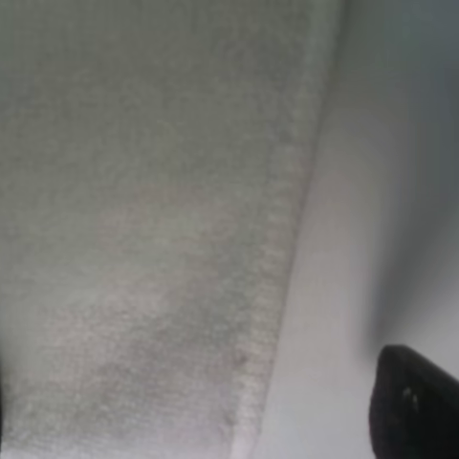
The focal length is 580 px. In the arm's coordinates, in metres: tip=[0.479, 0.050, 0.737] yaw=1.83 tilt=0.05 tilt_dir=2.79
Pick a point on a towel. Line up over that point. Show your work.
Towel: pixel (90, 192)
Going straight down, the gripper lands at: (178, 374)
Offset right in the picture ≈ -0.016 m
Offset up in the picture ≈ 0.040 m
Picture right, in the arm's axes = (cos(yaw), sin(yaw)) = (cos(1.83), sin(1.83)) = (-0.256, 0.967)
Picture up, in the arm's axes = (-sin(yaw), cos(yaw)) = (-0.967, -0.256)
Move = offset right * picture right + offset up * picture up = -0.016 * (-0.256, 0.967) + 0.040 * (-0.967, -0.256) = (-0.035, -0.026) m
Goal = tip + move = (0.479, 0.050) + (-0.035, -0.026) = (0.444, 0.024) m
Distance to move = sqrt((-0.035)^2 + (-0.026)^2) = 0.044 m
Lined up before moving (within 0.02 m)? 0.044 >= 0.02, so no
